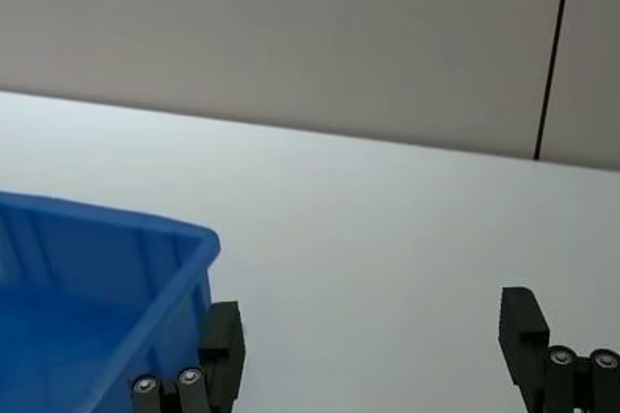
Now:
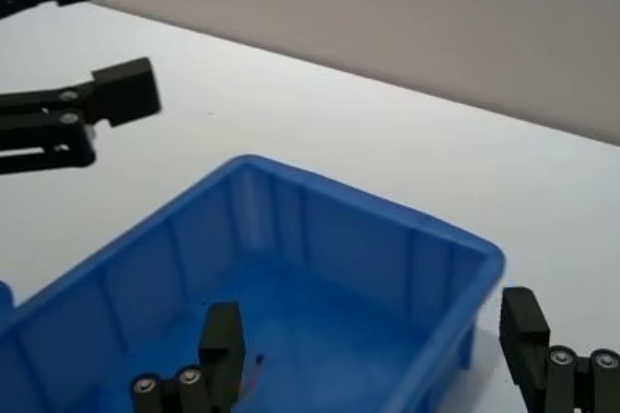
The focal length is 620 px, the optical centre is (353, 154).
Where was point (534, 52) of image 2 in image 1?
[269, 63]
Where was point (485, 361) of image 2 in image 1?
hidden
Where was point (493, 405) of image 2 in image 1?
hidden
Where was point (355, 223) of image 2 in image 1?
[87, 236]
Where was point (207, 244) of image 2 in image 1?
out of view
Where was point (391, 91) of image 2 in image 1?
[148, 117]
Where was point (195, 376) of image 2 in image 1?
on the gripper
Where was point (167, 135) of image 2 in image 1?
out of view
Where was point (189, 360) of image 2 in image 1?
out of view
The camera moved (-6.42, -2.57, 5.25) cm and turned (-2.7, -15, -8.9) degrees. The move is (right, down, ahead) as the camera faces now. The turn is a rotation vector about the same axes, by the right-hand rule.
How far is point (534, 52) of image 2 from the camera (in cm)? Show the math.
Match in image 1: (269, 63)
Lens distortion: small
Without the rotation = (269, 63) rotated by (2.7, 15, 8.9) degrees = (449, 33)
Disparity in x = 449 - 534 = -85 px
Pixels from centre = 449 - 353 = 96 px
Depth = (focal length * move right - pixels from centre * move ahead) / disparity = (620 * (-6.42) - 96 * 5.25) / (-85) = (-3980.4 - 504) / (-85) = -4484.4 / (-85) = 52.8 cm
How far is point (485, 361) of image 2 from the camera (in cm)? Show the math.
Match in image 1: hidden, so can't triangulate
Depth by eye: about 33.7 cm
